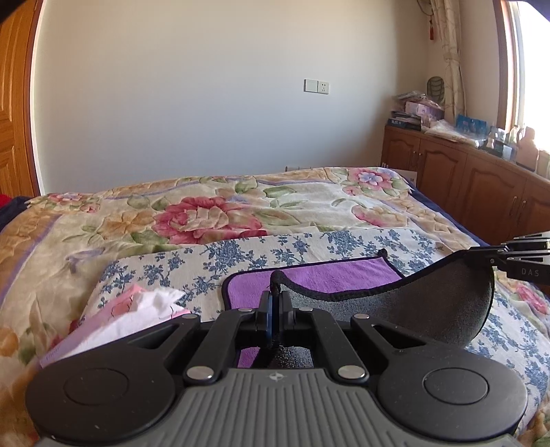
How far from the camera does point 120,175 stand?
4.108ft

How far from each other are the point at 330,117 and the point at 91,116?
1.427 metres

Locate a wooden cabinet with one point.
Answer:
[481, 179]

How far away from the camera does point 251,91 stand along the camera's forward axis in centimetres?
124.8

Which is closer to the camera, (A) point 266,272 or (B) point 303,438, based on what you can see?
(B) point 303,438

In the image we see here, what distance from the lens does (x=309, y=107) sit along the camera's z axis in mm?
1367

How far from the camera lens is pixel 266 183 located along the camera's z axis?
75.0 cm

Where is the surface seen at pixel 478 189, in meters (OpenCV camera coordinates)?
(0.956, -0.229, 0.922)

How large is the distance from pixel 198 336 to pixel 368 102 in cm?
174.5

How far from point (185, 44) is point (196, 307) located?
1388mm

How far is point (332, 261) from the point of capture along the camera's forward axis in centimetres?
38.9

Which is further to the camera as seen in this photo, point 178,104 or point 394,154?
point 394,154

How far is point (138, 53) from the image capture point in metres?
0.952

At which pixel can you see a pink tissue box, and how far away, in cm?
(138, 316), 17.3 cm

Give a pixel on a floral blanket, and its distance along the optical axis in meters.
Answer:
[213,220], 0.550 meters

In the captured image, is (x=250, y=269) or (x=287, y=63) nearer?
(x=250, y=269)

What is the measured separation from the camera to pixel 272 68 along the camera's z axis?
1.207 metres

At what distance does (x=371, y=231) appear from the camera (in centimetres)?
48.2

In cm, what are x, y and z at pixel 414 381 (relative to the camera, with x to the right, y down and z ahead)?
(3.5, 3.7, 5.2)

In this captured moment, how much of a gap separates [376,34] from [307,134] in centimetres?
90.6
